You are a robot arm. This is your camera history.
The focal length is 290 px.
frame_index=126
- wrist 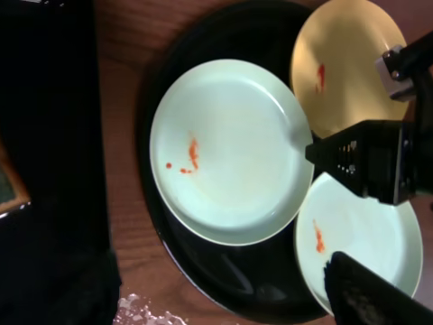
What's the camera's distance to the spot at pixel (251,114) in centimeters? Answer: 32.1cm
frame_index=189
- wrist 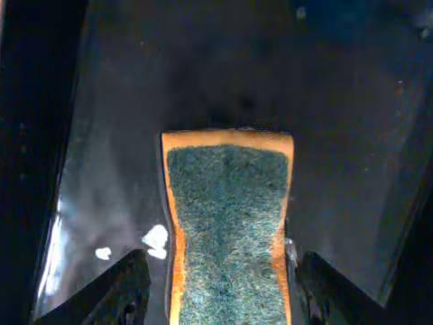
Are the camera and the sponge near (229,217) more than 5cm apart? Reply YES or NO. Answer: YES
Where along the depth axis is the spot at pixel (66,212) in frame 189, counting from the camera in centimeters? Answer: 14.5cm
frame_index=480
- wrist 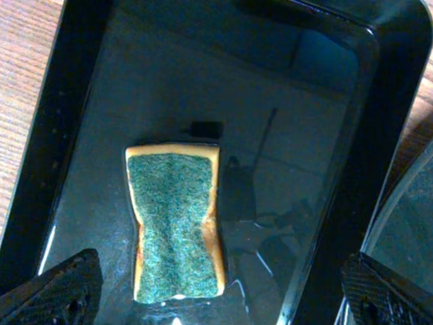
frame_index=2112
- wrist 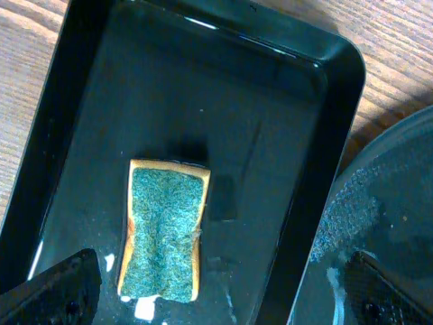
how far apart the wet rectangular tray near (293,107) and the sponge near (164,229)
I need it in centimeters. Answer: 13.2cm
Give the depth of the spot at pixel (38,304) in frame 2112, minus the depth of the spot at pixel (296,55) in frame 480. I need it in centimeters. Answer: -12.3cm
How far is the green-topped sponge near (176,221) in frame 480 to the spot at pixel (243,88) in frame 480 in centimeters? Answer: 9.3cm
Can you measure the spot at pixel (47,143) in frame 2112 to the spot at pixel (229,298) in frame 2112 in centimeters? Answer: 17.1cm
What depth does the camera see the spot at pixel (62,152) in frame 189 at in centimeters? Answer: 14.0cm
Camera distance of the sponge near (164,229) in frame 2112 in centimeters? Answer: 19.4cm
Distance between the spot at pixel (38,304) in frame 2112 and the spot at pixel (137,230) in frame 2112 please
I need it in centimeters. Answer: 12.7cm
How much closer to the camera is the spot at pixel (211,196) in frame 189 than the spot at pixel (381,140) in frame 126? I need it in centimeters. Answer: 11.0cm
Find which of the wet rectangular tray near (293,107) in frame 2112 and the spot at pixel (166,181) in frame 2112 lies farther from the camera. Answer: the wet rectangular tray near (293,107) in frame 2112
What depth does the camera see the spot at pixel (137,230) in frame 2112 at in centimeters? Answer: 19.2cm
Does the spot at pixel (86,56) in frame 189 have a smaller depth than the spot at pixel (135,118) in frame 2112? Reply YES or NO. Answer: YES
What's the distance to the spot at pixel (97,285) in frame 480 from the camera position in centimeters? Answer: 9.5cm
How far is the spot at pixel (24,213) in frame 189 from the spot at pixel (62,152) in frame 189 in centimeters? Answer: 3.1cm
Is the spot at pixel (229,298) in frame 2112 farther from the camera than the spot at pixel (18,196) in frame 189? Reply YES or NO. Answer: YES
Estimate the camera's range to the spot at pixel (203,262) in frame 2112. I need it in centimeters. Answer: 22.5cm
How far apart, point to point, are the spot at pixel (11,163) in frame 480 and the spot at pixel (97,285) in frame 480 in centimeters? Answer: 13.5cm
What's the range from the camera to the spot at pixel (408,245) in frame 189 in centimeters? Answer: 14.1cm
